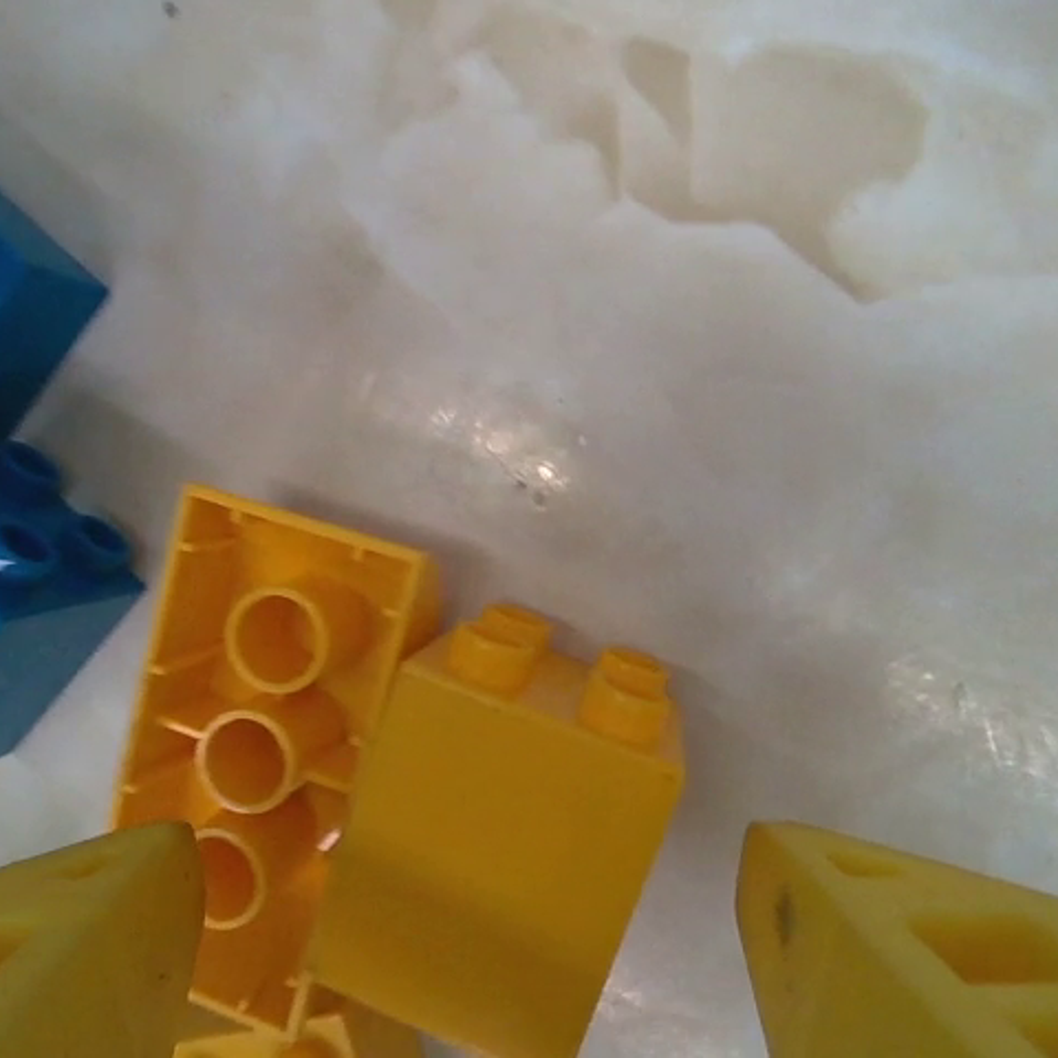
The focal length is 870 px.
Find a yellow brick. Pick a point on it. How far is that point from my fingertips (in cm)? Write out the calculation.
Where the fingertips would meet: at (471, 866), depth ≈ 9.3 cm
Yellow brick: at (499, 847), depth ≈ 9.1 cm
Forward = object depth - fingertip depth = 9.1 - 9.3 = -0.2 cm
Right of the fingertips ≈ 0.3 cm
Down from the fingertips ≈ -0.3 cm
Total distance = √(forward² + right² + down²) = √((-0.2)² + 0.3² + (-0.3)²) = 0.5 cm
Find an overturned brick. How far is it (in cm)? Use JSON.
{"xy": [256, 752], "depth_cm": 11.2}
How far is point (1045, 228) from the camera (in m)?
0.10
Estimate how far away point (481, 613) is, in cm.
11.3
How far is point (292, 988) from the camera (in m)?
0.11
